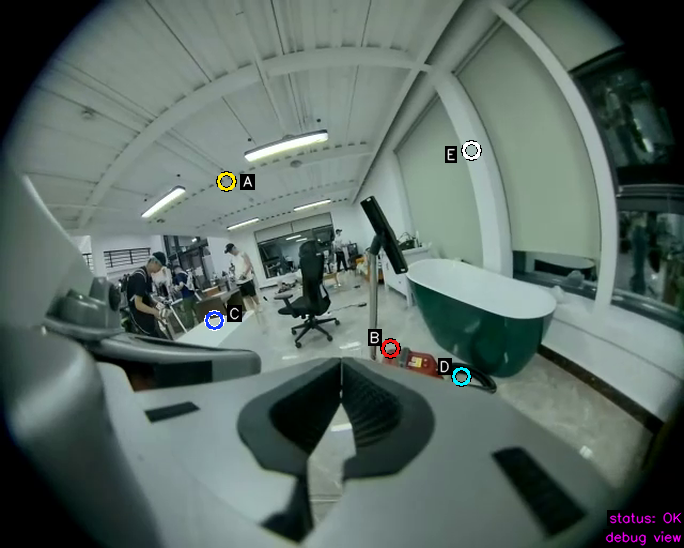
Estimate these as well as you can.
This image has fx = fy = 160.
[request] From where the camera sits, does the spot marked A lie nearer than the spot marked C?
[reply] Nope
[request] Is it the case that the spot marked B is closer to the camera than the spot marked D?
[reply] Nope
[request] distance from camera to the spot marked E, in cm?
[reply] 98 cm
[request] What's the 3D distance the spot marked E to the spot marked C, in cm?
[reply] 316 cm
